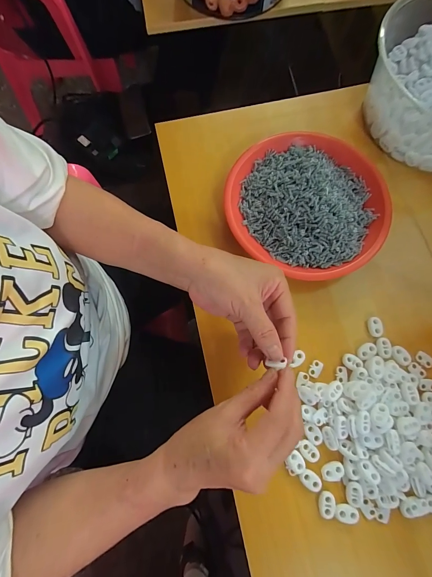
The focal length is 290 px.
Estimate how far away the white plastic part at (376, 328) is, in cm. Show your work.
Endpoints: (375, 316), (375, 338)
Actual size: about 2.4 cm
Size in pixels = 338 - 316 = 22 px
Distance from the camera = focal length * actual size / size in pixels = 290 * 2.4 / 22 = 31.6 cm
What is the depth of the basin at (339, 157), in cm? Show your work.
Endpoints: (223, 204), (391, 204)
Actual size: about 20.7 cm
Size in pixels = 391 - 223 = 168 px
Distance from the camera = focal length * actual size / size in pixels = 290 * 20.7 / 168 = 35.7 cm
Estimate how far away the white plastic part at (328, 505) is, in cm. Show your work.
Endpoints: (326, 490), (326, 519)
Actual size: about 2.8 cm
Size in pixels = 519 - 490 = 29 px
Distance from the camera = focal length * actual size / size in pixels = 290 * 2.8 / 29 = 28.0 cm
